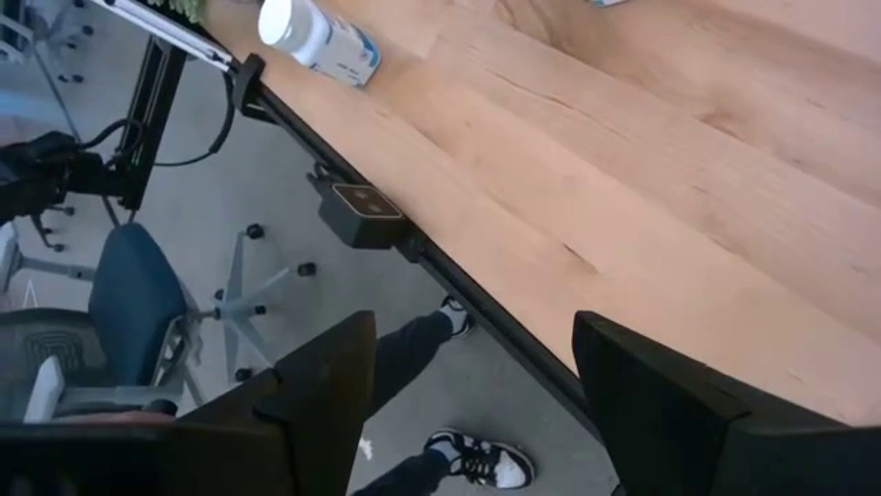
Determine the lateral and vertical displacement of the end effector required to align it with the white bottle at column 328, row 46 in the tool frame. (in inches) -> 3.6 in to the left, then 3.2 in up
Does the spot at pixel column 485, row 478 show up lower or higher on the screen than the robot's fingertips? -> lower
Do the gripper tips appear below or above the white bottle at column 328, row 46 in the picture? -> below
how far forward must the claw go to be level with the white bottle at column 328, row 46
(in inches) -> about 10.4 in
